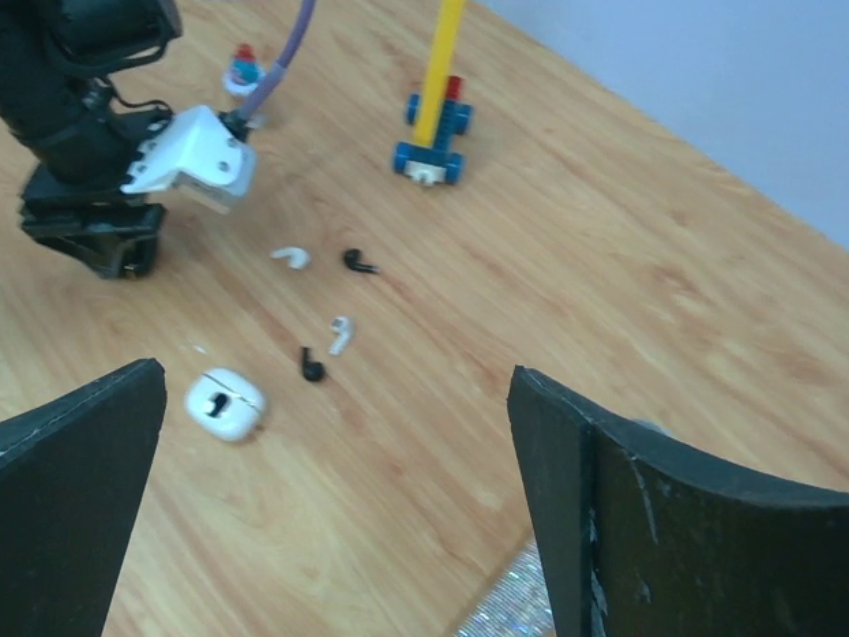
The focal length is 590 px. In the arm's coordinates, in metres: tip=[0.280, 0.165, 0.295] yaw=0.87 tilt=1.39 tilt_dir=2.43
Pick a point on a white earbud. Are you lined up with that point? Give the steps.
White earbud: pixel (341, 323)
Going straight down, the gripper lands at: (323, 538)
Error right in the picture ≈ 0.009 m
Error up in the picture ≈ 0.158 m
Picture right, in the arm's axes = (cos(yaw), sin(yaw)) = (cos(0.87), sin(0.87)) = (0.645, 0.764)
Picture up, in the arm's axes = (-sin(yaw), cos(yaw)) = (-0.764, 0.645)
Move = error right × picture right + error up × picture up = 0.009 × (0.645, 0.764) + 0.158 × (-0.764, 0.645) = (-0.115, 0.109) m
Target = tip + move = (0.280, 0.165) + (-0.115, 0.109) = (0.165, 0.274) m
Distance to move = √((-0.115)² + 0.109²) = 0.158 m
Lined up (within 0.02 m)? 0.158 ≥ 0.02, so no
